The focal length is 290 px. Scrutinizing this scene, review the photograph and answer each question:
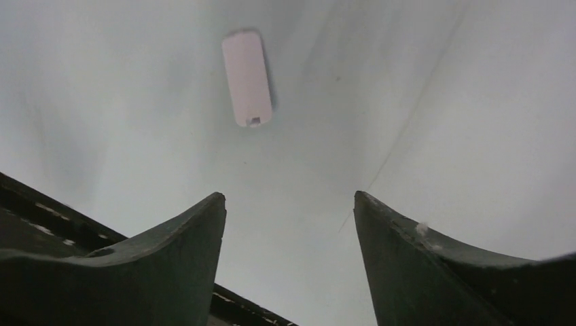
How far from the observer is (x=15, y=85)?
0.232 m

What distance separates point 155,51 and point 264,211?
0.460 ft

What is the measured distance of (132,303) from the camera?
0.061m

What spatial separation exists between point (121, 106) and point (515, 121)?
27.4 cm

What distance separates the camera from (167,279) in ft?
0.251

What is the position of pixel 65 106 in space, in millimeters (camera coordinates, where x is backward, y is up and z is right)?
(-229, 46, -178)

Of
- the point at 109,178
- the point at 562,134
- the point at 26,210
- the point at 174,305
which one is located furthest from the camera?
the point at 26,210

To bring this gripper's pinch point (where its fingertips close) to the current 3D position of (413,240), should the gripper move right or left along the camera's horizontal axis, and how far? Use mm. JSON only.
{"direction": "right", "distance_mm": 36}

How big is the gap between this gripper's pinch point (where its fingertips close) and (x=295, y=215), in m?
0.075

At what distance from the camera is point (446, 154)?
193 millimetres

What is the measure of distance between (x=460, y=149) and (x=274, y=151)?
125mm

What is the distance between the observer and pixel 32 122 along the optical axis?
9.37 inches

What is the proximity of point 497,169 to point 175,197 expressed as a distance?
9.18 inches

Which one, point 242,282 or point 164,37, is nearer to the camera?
point 164,37

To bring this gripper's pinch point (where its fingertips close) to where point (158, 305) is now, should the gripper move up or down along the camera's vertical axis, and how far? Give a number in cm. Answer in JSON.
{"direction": "down", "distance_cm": 1.8}

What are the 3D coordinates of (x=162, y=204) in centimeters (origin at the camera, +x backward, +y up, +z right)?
(-23.7, -3.2, -10.4)

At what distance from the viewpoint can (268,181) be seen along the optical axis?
0.217m

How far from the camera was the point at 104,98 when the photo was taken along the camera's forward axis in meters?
0.222

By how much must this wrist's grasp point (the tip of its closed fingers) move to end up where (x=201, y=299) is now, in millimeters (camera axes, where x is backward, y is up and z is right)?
(44, -32, -32)

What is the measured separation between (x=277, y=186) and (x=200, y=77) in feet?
0.314

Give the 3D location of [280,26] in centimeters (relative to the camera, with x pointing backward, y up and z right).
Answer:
(-19.0, 9.0, -0.7)

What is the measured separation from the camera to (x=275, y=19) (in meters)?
0.189

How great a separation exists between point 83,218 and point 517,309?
0.303m

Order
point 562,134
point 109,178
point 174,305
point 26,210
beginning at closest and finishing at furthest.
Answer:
point 174,305 < point 562,134 < point 109,178 < point 26,210

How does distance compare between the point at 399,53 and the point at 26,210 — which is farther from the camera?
the point at 26,210

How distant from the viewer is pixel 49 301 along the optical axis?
0.044 meters
